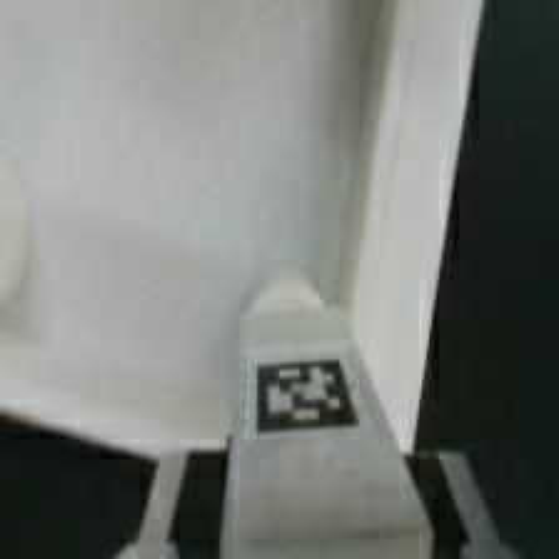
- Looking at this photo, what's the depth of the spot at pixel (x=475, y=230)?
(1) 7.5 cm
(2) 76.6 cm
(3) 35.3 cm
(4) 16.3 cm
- (4) 16.3 cm
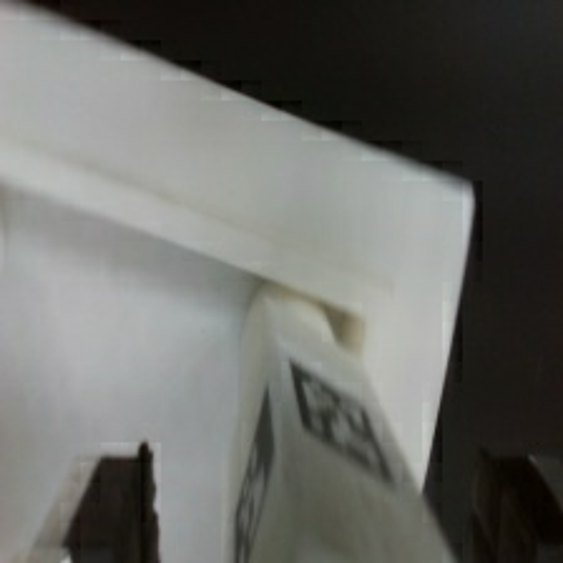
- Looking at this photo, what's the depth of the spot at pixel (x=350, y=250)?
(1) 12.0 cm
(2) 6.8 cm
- (1) 12.0 cm
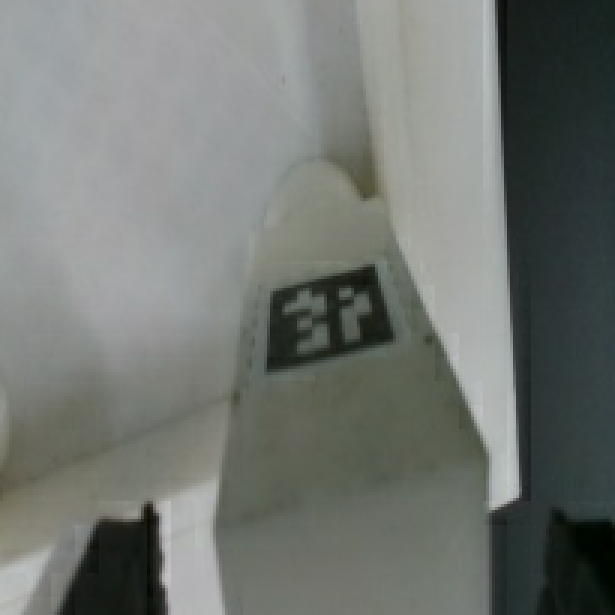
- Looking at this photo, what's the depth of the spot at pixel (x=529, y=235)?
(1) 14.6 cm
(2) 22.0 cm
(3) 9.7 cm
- (1) 14.6 cm
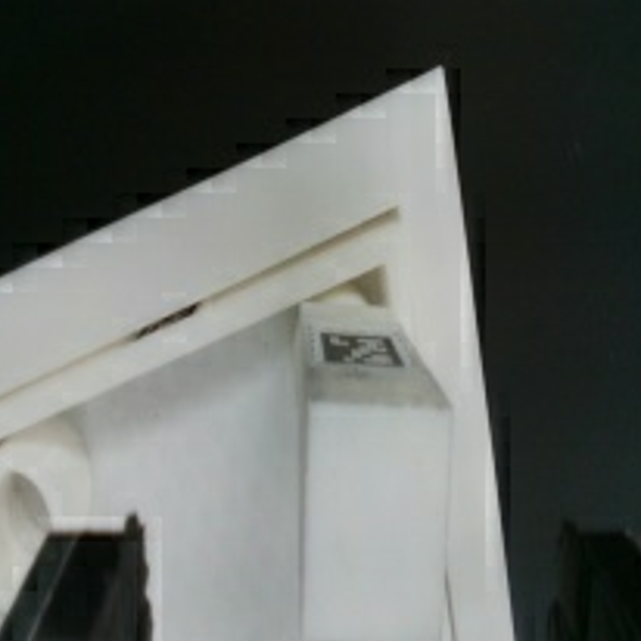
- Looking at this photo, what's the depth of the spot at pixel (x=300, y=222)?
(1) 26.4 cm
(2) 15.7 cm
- (2) 15.7 cm
